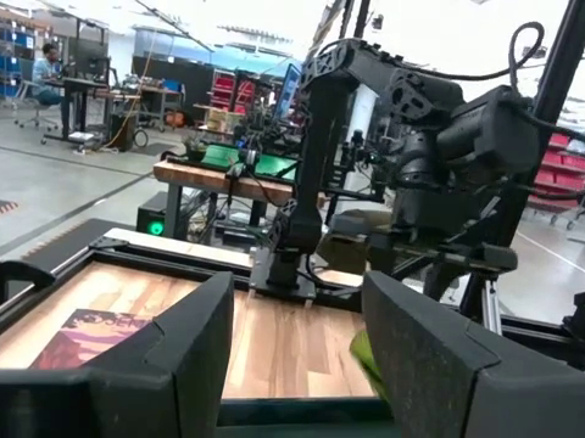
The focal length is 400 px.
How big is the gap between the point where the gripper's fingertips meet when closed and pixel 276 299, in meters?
0.65

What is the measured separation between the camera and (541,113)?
65.7 centimetres

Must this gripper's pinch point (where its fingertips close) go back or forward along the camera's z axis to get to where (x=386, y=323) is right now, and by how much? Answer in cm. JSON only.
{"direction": "back", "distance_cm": 1.8}

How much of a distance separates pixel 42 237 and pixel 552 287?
13.616ft

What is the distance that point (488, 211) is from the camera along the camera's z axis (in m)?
0.71

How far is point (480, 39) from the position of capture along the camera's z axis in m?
4.55

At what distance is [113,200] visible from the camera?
362.1 centimetres

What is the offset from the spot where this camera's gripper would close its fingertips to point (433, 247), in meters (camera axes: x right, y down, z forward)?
(0.136, 0.009, 0.292)

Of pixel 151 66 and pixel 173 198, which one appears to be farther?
pixel 151 66

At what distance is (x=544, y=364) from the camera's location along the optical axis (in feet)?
0.21

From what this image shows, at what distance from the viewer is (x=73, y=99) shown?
5.16 metres

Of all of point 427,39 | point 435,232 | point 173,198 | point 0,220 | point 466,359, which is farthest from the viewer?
point 427,39

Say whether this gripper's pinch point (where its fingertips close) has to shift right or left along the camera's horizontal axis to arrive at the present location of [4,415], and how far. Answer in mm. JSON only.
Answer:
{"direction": "left", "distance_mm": 29}

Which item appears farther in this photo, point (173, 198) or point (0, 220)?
point (0, 220)

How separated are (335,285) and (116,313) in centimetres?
41.3

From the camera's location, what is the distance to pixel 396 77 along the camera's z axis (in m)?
0.46

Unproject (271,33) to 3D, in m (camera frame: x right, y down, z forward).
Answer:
(-0.281, -2.399, 5.085)

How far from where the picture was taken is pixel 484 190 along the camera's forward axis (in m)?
0.39

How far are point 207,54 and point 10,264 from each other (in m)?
5.24

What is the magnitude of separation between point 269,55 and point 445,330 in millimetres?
5571

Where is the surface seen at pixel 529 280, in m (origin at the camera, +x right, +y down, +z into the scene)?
(2.112, 0.551, 3.638)

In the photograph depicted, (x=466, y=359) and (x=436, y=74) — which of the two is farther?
(x=436, y=74)

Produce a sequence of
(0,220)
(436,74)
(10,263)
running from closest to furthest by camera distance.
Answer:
(436,74), (10,263), (0,220)

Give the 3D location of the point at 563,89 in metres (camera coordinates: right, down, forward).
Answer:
(0.426, -0.204, 0.646)

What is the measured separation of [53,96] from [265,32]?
3.03 m

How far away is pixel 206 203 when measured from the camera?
9.063ft
